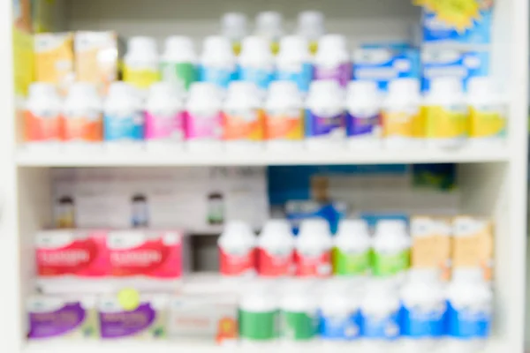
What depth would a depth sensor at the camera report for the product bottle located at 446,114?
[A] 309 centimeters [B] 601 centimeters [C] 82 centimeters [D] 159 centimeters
D
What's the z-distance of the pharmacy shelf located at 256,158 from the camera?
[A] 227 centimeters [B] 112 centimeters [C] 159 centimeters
C
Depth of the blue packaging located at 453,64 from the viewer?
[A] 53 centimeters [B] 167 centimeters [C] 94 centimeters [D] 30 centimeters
B
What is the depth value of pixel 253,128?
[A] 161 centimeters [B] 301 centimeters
A
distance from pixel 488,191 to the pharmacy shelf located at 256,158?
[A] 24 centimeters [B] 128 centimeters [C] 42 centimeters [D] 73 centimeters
C
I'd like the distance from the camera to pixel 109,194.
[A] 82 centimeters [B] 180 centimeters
B
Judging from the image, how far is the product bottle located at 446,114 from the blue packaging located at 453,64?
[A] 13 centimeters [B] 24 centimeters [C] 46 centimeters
A
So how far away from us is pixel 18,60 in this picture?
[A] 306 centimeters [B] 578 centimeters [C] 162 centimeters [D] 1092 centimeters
C
